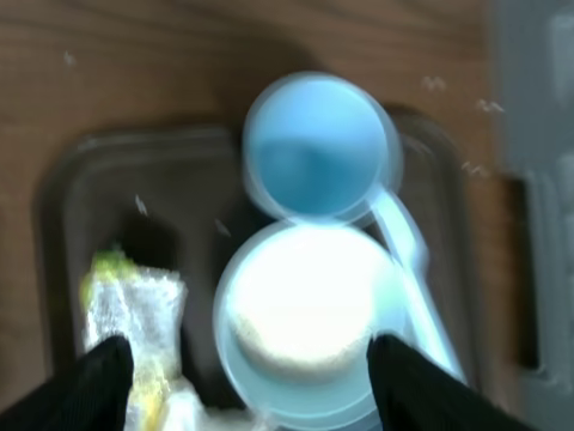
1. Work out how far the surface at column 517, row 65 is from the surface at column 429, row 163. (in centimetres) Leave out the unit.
9.9
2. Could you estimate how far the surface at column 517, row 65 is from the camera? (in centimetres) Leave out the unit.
30.9
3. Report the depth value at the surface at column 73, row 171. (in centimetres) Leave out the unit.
24.5
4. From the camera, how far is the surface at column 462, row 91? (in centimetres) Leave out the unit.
32.4
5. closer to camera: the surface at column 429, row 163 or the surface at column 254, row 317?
surface at column 254, row 317
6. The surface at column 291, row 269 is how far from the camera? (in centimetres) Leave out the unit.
26.3
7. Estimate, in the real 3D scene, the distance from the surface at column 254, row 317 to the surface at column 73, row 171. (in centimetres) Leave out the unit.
15.4
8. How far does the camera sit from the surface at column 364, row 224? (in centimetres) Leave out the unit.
29.0
